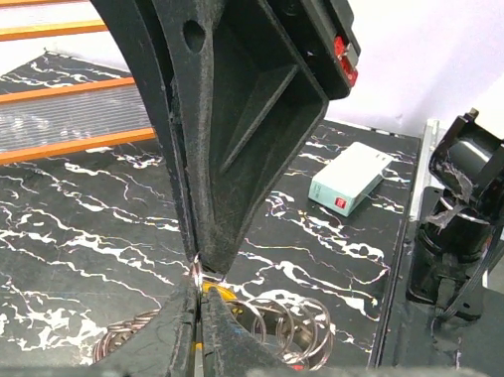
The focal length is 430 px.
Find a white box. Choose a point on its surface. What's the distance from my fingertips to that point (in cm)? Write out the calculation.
Where the fingertips would meet: at (198, 293), depth ≈ 14.9 cm
White box: at (345, 181), depth ≈ 51.4 cm
Ahead = object depth - fingertip depth = 51.4 - 14.9 = 36.5 cm
Right of the fingertips ≈ 17.1 cm
Down from the fingertips ≈ -9.1 cm
Total distance = √(ahead² + right² + down²) = √(36.5² + 17.1² + (-9.1)²) = 41.3 cm
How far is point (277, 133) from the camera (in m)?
0.169
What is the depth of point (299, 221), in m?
0.508
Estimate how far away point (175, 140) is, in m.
0.146
